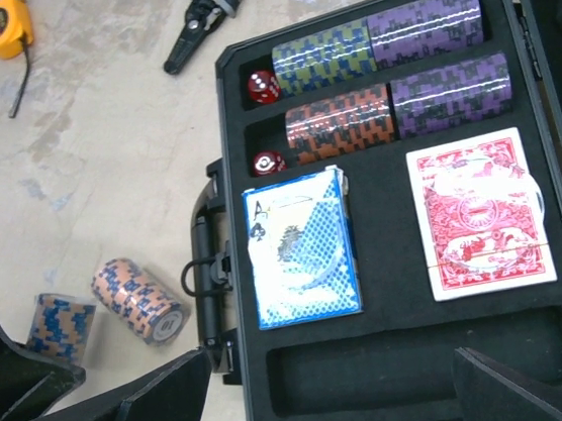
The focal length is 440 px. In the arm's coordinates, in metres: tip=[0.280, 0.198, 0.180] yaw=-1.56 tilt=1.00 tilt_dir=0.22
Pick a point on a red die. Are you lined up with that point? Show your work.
Red die: at (265, 92)
Where the gripper would land if lowered straight down: (398, 353)
Error right in the image ≈ -0.088 m
Error up in the image ≈ 0.186 m
Image right, in the arm's axes = (cos(yaw), sin(yaw)) = (cos(-1.56), sin(-1.56)) = (0.011, -1.000)
Image up, in the arm's axes = (-sin(yaw), cos(yaw)) = (1.000, 0.011)
Move = error right × image right + error up × image up = -0.088 × (0.011, -1.000) + 0.186 × (1.000, 0.011) = (0.185, 0.090) m
Goal = tip + move = (0.280, 0.198) + (0.185, 0.090) = (0.465, 0.288) m
Distance to move = √(0.185² + 0.090²) = 0.206 m
Lined up (within 0.02 m)? 0.206 ≥ 0.02, so no
